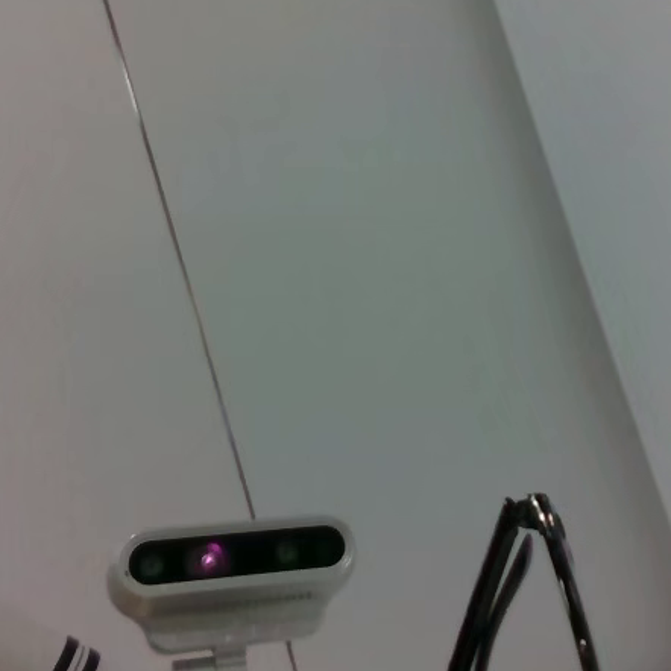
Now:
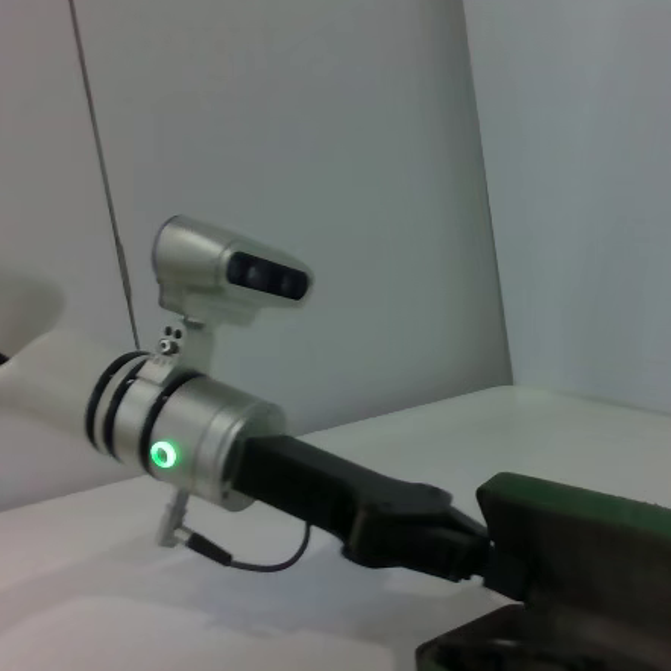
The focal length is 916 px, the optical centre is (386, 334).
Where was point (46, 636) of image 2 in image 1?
out of view
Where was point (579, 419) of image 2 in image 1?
out of view
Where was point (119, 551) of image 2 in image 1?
out of view
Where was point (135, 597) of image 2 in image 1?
out of view
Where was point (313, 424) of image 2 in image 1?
out of view
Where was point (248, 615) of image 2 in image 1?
out of view
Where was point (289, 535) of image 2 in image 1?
out of view
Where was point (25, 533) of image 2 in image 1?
out of view
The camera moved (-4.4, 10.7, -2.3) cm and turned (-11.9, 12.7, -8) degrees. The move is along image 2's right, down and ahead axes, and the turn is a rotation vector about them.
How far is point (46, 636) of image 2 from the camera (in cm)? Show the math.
Match in image 1: out of view, so can't triangulate
Estimated depth ~ 54.2 cm
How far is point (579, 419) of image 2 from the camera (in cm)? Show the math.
Match in image 1: out of view, so can't triangulate
Estimated depth ~ 80.4 cm
